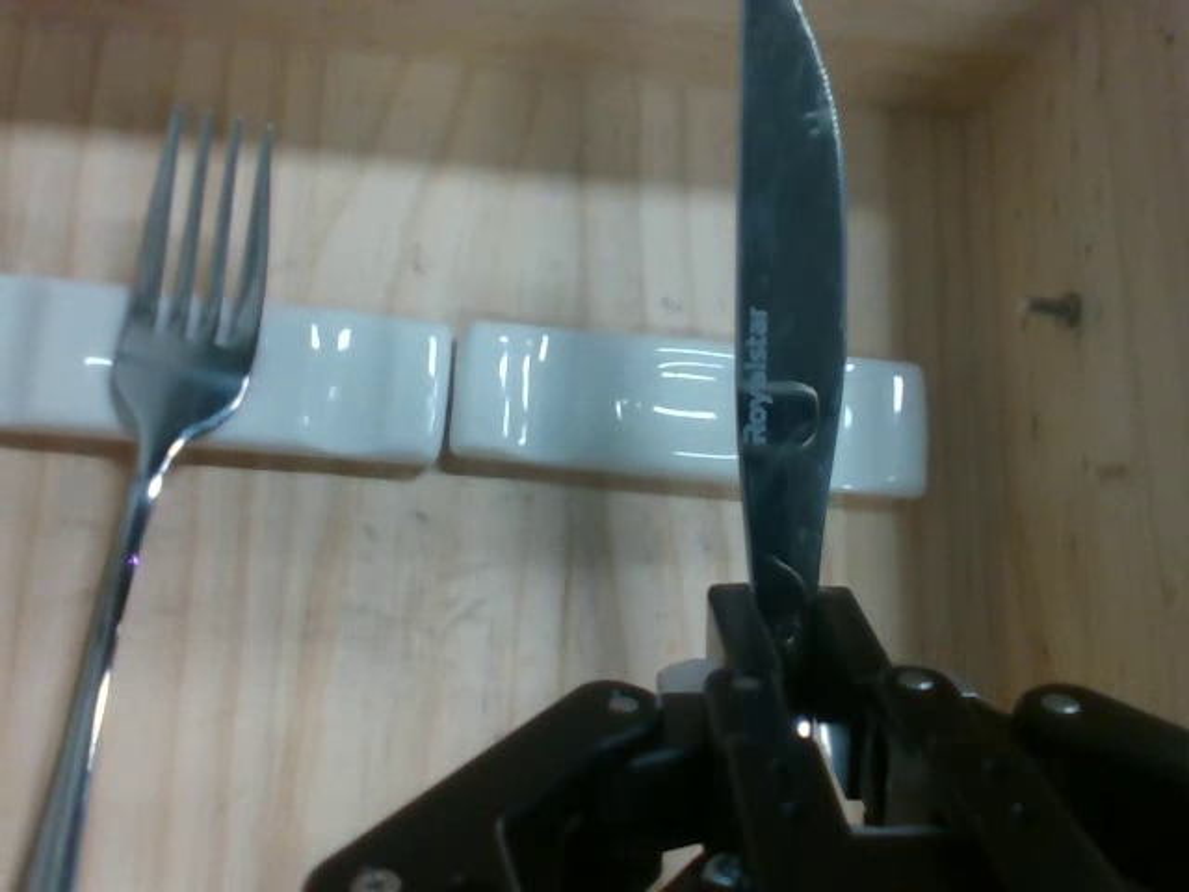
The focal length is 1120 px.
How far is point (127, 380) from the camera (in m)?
0.242
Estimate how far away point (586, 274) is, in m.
0.280
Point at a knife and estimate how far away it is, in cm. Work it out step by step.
Location: (790, 316)
Opposite edges: (738, 321), (844, 321)
Apparent size = 844 − 738 = 106 px
Actual size ≈ 1.6 cm
Depth = focal length × actual size / apparent size = 1120 × 1.6 / 106 = 16.9 cm
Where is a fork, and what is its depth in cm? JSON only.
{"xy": [179, 355], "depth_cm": 24.5}
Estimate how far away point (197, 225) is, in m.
0.257
